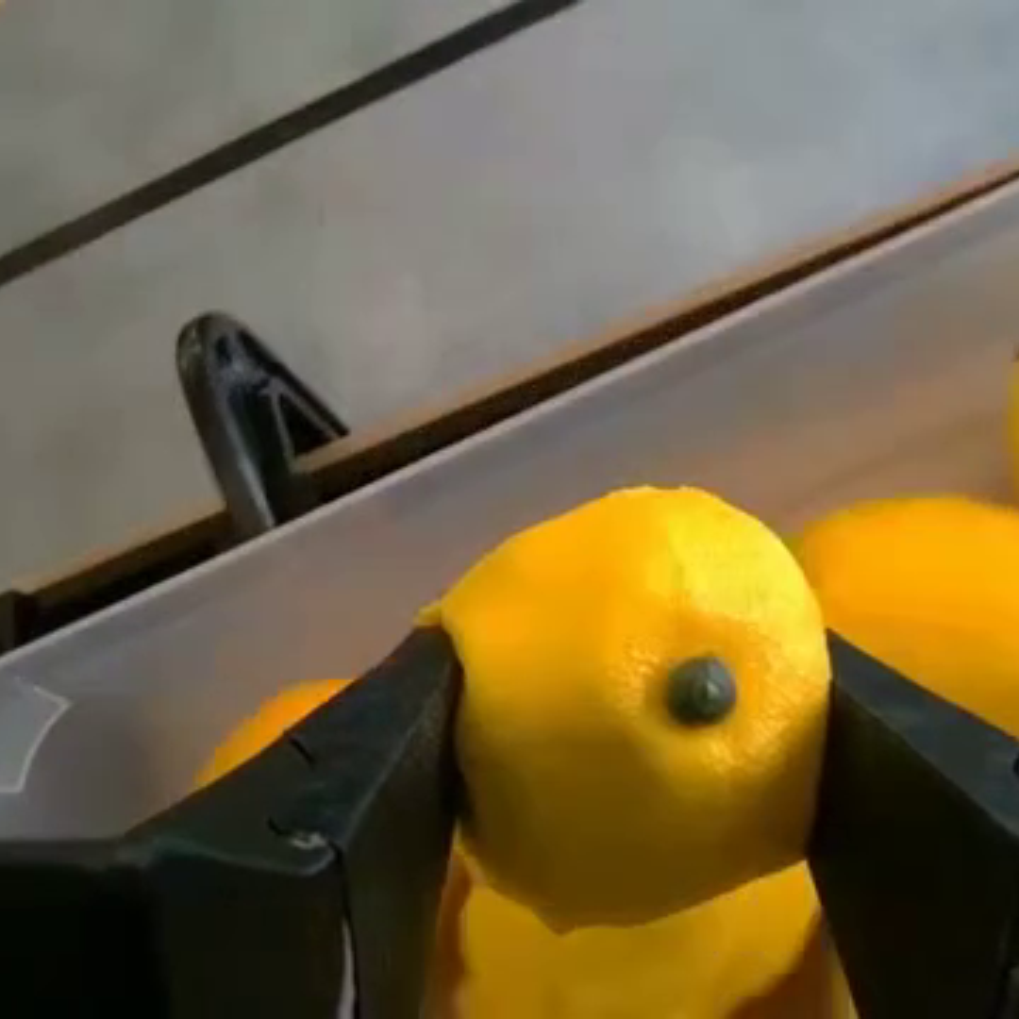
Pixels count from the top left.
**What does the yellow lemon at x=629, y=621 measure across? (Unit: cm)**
3.7

